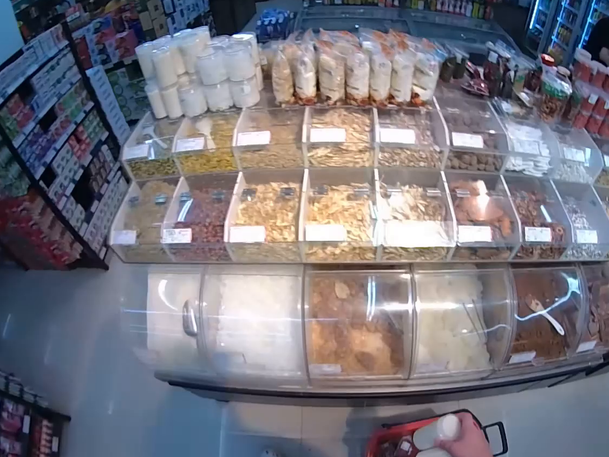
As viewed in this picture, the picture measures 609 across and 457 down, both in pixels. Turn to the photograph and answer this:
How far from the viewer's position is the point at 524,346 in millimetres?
867

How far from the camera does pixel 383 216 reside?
855 mm

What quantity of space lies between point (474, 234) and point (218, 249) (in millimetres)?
677

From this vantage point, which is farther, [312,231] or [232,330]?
[232,330]

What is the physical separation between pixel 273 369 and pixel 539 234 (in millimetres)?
865

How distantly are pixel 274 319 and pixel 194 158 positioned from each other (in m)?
0.544

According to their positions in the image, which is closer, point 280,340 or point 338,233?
point 338,233

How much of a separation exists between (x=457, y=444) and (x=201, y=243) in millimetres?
789

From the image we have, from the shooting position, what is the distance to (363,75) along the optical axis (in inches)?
32.99

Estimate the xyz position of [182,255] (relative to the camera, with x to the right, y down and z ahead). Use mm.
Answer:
(-346, 71, 899)

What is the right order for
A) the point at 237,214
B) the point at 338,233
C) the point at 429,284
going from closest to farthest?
the point at 338,233
the point at 237,214
the point at 429,284

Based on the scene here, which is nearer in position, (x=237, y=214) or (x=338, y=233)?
(x=338, y=233)

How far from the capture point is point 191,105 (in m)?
0.947

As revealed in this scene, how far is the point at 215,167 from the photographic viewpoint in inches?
37.84

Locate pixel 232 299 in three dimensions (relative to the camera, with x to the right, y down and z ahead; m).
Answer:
(-0.236, 0.225, 1.041)

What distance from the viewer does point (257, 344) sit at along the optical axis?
972mm

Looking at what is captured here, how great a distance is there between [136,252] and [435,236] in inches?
33.27

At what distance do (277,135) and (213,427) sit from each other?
2419mm

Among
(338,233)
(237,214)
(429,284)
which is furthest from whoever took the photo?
(429,284)

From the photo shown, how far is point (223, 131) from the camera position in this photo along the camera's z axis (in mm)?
987

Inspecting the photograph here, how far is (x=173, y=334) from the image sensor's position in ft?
3.361

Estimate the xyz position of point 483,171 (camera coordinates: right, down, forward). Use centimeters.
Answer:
(53.2, -18.0, 88.9)

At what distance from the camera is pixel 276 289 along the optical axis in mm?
1040
